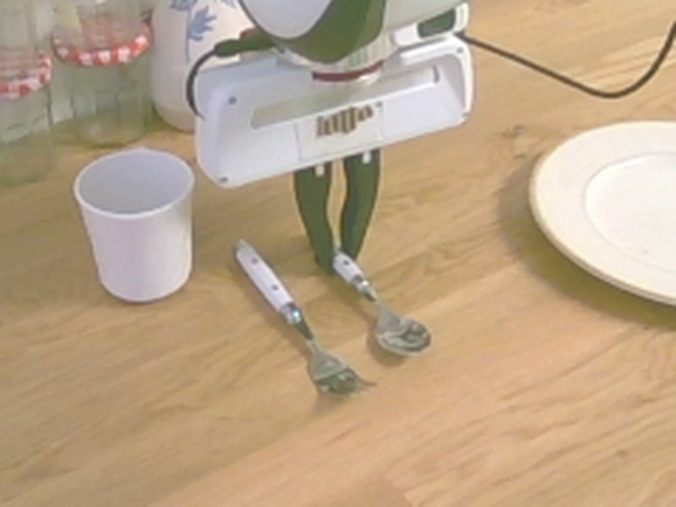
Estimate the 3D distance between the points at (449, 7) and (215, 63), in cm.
16.8
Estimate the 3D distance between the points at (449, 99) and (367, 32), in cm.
22.9
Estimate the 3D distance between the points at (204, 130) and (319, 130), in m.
0.079
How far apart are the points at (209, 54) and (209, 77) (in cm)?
1.5
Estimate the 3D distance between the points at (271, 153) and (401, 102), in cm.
9.9
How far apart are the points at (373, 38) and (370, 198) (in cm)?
23.9
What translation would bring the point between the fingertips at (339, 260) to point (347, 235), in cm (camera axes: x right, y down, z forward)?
0.6, -1.9, -0.6
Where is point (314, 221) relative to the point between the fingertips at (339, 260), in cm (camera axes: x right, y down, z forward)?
-2.0, -2.9, -4.3
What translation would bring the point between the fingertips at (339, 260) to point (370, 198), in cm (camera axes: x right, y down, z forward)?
2.1, -4.5, -3.0
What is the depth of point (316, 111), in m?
0.731
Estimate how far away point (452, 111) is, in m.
0.779
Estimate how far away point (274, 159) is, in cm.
73.4
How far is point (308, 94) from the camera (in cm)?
72.4
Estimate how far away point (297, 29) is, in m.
0.555
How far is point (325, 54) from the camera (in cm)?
56.6
